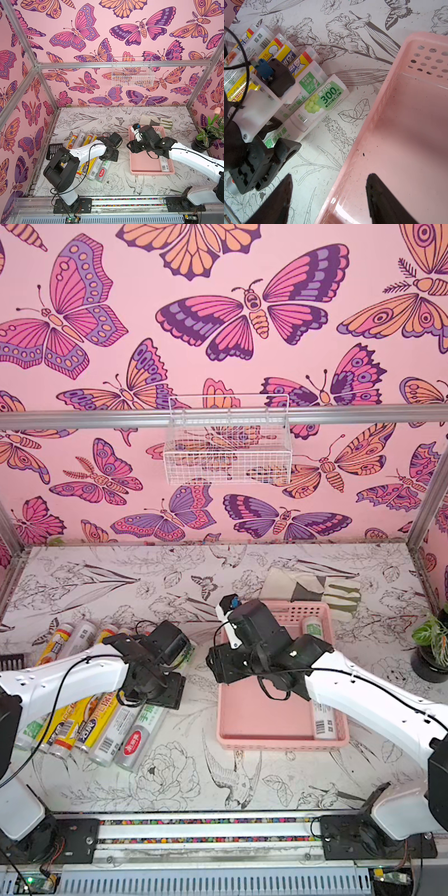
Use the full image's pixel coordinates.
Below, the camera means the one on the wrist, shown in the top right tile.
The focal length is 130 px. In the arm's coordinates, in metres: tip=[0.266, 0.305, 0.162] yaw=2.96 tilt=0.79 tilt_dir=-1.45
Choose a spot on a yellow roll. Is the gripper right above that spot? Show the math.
Yellow roll: pixel (288, 52)
Spot straight below the gripper: (346, 168)
Gap right in the picture ≈ -0.140 m
Gap up in the picture ≈ 0.225 m
Picture right, in the arm's axes = (cos(yaw), sin(yaw)) = (cos(2.96), sin(2.96)) = (-0.984, 0.181)
Picture up, in the arm's axes = (-sin(yaw), cos(yaw)) = (-0.181, -0.984)
Move = gap right × picture right + gap up × picture up = -0.140 × (-0.984, 0.181) + 0.225 × (-0.181, -0.984) = (0.097, -0.247) m
Target = tip + move = (0.266, 0.305) + (0.097, -0.247) = (0.363, 0.058) m
Distance to move = √(0.097² + (-0.247)²) = 0.265 m
Lined up (within 0.02 m)? 0.265 ≥ 0.02, so no
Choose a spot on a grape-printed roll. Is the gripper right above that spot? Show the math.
Grape-printed roll: pixel (321, 101)
Spot straight below the gripper: (346, 168)
Gap right in the picture ≈ -0.050 m
Gap up in the picture ≈ 0.100 m
Picture right, in the arm's axes = (cos(yaw), sin(yaw)) = (cos(2.96), sin(2.96)) = (-0.984, 0.181)
Picture up, in the arm's axes = (-sin(yaw), cos(yaw)) = (-0.181, -0.984)
Move = gap right × picture right + gap up × picture up = -0.050 × (-0.984, 0.181) + 0.100 × (-0.181, -0.984) = (0.031, -0.107) m
Target = tip + move = (0.266, 0.305) + (0.031, -0.107) = (0.297, 0.198) m
Distance to move = √(0.031² + (-0.107)²) = 0.111 m
Lined up (within 0.02 m)? 0.111 ≥ 0.02, so no
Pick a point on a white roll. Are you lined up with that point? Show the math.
White roll: pixel (263, 41)
Spot straight below the gripper: (346, 168)
Gap right in the picture ≈ -0.215 m
Gap up in the picture ≈ 0.270 m
Picture right, in the arm's axes = (cos(yaw), sin(yaw)) = (cos(2.96), sin(2.96)) = (-0.984, 0.181)
Picture up, in the arm's axes = (-sin(yaw), cos(yaw)) = (-0.181, -0.984)
Move = gap right × picture right + gap up × picture up = -0.215 × (-0.984, 0.181) + 0.270 × (-0.181, -0.984) = (0.163, -0.305) m
Target = tip + move = (0.266, 0.305) + (0.163, -0.305) = (0.429, 0.000) m
Distance to move = √(0.163² + (-0.305)²) = 0.346 m
Lined up (within 0.02 m)? 0.346 ≥ 0.02, so no
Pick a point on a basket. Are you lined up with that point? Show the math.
Basket: pixel (445, 64)
Spot straight below the gripper: (346, 168)
Gap right in the picture ≈ 0.140 m
Gap up in the picture ≈ 0.130 m
Picture right, in the arm's axes = (cos(yaw), sin(yaw)) = (cos(2.96), sin(2.96)) = (-0.984, 0.181)
Picture up, in the arm's axes = (-sin(yaw), cos(yaw)) = (-0.181, -0.984)
Move = gap right × picture right + gap up × picture up = 0.140 × (-0.984, 0.181) + 0.130 × (-0.181, -0.984) = (-0.161, -0.103) m
Target = tip + move = (0.266, 0.305) + (-0.161, -0.103) = (0.105, 0.202) m
Distance to move = √((-0.161)² + (-0.103)²) = 0.191 m
Lined up (within 0.02 m)? 0.191 ≥ 0.02, so no
